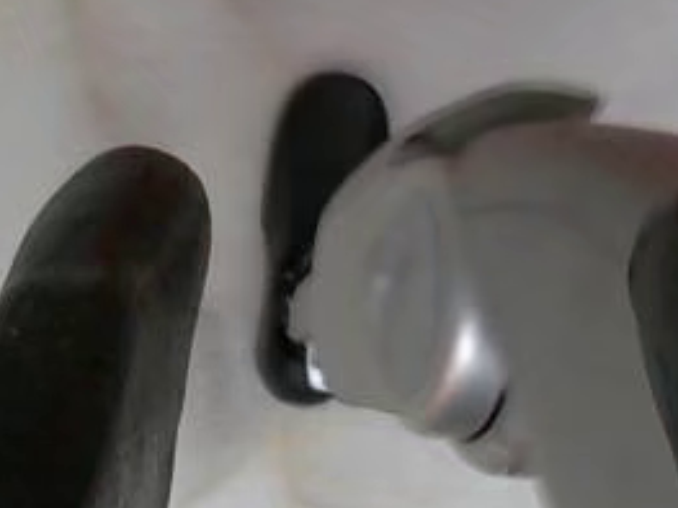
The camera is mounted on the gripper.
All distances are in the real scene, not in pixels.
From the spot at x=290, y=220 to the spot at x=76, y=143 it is 13 centimetres.
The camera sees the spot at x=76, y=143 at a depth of 61 centimetres.
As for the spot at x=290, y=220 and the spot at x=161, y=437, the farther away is the spot at x=290, y=220.
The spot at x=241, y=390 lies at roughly 64 centimetres from the camera.
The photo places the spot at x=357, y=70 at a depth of 62 centimetres.
